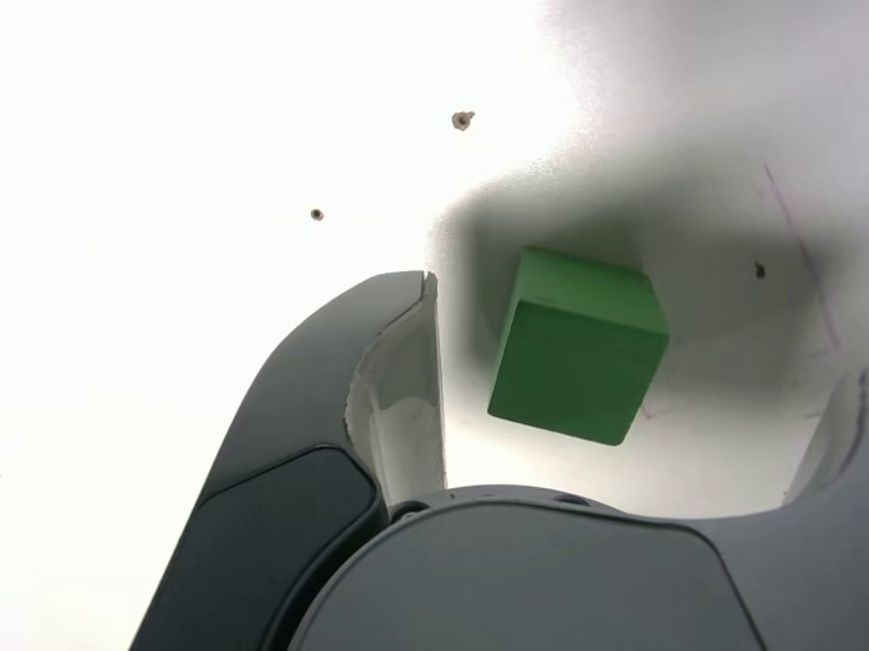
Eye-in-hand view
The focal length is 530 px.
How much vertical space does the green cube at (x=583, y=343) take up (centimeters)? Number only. 4.3
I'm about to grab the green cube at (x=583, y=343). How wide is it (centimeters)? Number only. 4.1
